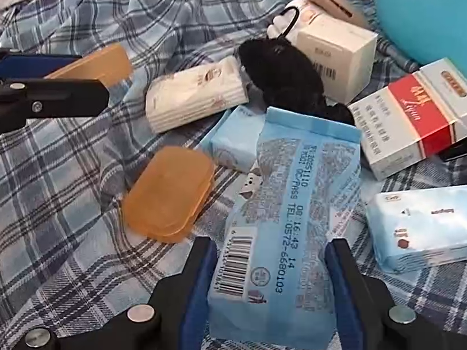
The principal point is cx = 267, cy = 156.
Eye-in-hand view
### From the gripper camera's point of view, where exactly is the light blue tissue pack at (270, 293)? Please answer with x, y, z in inches using the axes x right, y down, z forward.
(0.0, 1.6, 3.8)

### so where's the lid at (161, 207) relative to the camera? x, y, z please, in inches, axes x right, y down, z forward.
(-2.4, 1.1, 7.6)

